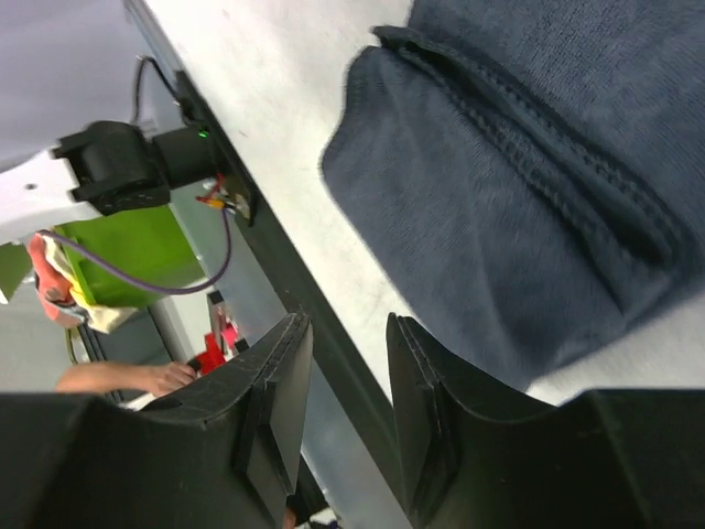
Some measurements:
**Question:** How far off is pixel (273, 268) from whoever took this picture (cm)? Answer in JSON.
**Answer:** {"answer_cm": 50.8}

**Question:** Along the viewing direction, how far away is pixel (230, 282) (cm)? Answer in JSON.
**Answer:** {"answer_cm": 77.3}

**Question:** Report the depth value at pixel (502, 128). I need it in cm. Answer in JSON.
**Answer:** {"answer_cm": 15.3}

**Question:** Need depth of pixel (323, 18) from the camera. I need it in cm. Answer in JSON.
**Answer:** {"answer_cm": 23.8}

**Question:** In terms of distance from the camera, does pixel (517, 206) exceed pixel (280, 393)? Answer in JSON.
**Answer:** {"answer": true}

